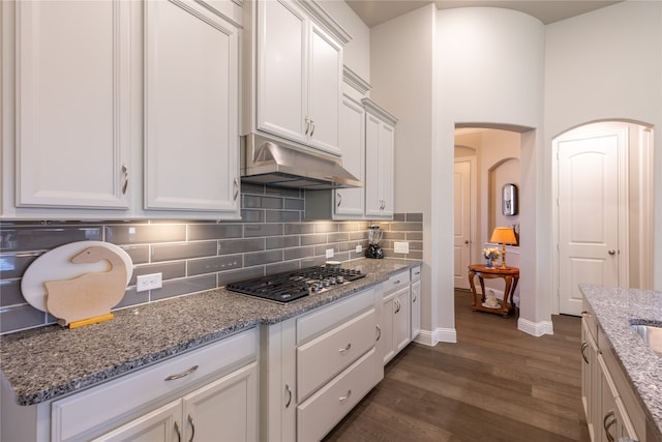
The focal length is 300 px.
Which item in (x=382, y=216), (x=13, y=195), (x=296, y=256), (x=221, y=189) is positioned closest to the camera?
(x=13, y=195)

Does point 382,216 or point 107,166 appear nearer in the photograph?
point 107,166

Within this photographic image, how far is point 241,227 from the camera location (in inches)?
77.7

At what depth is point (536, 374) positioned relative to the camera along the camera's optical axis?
2633mm

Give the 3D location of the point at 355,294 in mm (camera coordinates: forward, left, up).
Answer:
(1982, -163, -491)

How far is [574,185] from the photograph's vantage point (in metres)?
4.21

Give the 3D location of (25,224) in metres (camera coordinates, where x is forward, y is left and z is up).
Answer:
(1.15, 1.19, -0.01)

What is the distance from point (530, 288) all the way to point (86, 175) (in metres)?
4.28

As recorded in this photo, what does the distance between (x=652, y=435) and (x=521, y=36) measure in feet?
13.3

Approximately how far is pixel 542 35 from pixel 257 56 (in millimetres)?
3854

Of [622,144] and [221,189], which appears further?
[622,144]

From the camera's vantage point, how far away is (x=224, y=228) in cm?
187

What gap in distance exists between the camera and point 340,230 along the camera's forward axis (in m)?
3.01

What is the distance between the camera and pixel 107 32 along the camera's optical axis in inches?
44.1

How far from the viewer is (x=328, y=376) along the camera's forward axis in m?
1.74

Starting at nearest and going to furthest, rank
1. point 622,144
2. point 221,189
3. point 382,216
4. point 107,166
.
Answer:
point 107,166
point 221,189
point 382,216
point 622,144

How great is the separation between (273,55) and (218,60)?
356 mm

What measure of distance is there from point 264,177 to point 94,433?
129 centimetres

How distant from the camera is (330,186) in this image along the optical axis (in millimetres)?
2246

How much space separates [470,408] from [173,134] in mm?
2578

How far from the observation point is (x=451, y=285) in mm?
3363

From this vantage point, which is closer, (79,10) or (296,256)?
(79,10)

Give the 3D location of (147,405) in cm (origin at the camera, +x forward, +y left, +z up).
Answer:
(100, 62, -62)
